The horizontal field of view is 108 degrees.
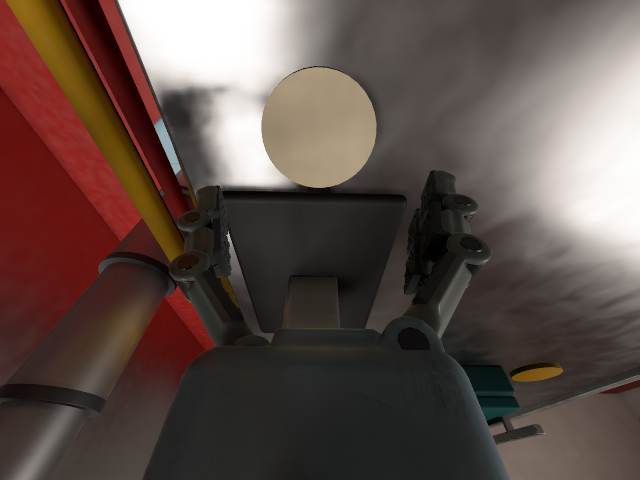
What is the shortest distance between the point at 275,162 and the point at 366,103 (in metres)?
0.084

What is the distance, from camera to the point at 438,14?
0.460 feet

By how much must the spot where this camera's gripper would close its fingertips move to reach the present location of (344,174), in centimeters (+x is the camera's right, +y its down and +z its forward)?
(2.0, -3.4, 6.2)

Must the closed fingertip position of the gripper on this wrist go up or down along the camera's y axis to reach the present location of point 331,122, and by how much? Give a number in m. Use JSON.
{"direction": "up", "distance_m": 0.065}

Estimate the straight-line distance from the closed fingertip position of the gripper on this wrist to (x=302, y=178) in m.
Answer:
0.074

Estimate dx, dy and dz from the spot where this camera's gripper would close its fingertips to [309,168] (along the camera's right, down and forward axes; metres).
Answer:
(-0.010, -0.038, 0.058)

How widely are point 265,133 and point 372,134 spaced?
8.4 cm

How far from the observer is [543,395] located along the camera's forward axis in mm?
724

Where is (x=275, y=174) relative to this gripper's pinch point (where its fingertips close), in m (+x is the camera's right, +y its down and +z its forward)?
(-0.042, -0.035, 0.069)

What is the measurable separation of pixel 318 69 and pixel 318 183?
84 mm

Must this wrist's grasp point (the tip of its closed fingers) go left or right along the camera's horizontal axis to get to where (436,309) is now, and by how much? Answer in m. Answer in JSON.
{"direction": "right", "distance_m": 0.033}

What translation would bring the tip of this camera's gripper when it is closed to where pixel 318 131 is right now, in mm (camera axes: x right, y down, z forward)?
(-2, -60, 37)

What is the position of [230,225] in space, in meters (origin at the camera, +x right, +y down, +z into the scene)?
(-0.090, -0.015, 0.235)

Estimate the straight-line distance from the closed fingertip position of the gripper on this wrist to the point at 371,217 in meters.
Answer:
0.097

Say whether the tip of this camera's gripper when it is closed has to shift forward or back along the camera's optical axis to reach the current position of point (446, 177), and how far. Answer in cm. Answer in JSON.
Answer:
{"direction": "back", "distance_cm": 2.3}

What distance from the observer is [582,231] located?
10.20 inches

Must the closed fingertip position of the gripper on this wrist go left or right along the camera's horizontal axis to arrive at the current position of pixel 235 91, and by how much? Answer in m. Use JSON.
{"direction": "left", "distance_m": 0.062}

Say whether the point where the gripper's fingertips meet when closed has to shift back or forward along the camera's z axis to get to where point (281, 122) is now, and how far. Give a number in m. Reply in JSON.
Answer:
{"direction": "forward", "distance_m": 0.033}

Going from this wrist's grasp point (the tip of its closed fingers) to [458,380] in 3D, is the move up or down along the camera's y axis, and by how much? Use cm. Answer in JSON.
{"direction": "down", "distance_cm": 5.5}

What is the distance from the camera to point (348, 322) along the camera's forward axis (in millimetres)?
373
